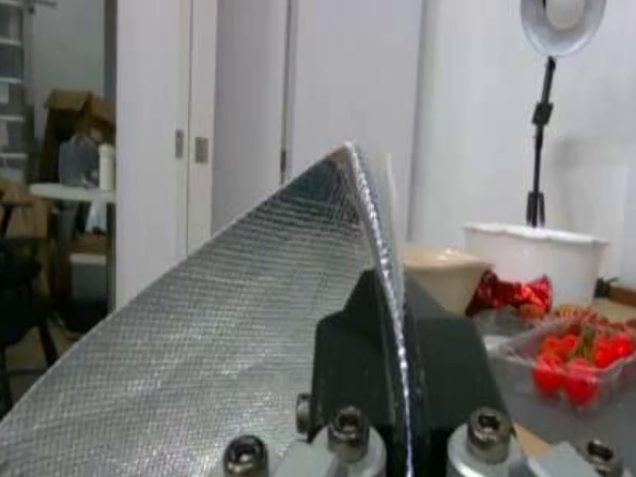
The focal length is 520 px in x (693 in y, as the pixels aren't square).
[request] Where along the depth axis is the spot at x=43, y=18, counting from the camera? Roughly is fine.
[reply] Roughly 12 ft.
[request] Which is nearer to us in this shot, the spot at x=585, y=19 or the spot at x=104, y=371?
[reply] The spot at x=104, y=371.
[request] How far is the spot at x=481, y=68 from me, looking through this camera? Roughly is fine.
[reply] Roughly 4 ft.
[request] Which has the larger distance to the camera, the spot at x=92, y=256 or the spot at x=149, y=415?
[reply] The spot at x=92, y=256.
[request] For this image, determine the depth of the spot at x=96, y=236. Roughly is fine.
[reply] Roughly 12 ft.
